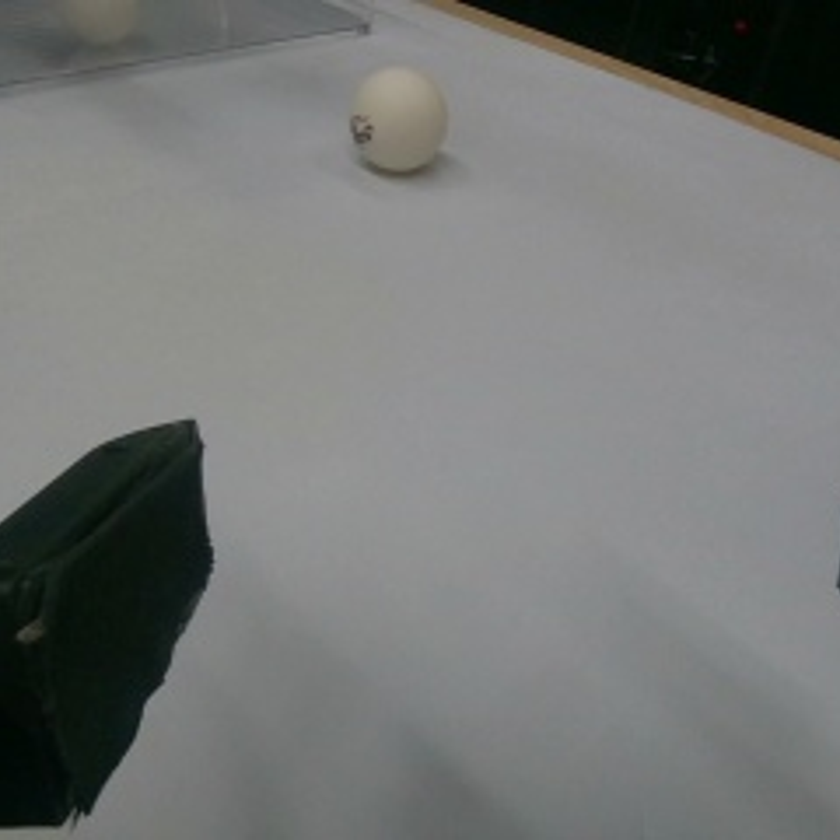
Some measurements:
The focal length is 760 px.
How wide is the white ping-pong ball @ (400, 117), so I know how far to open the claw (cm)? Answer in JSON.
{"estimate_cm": 3.8}

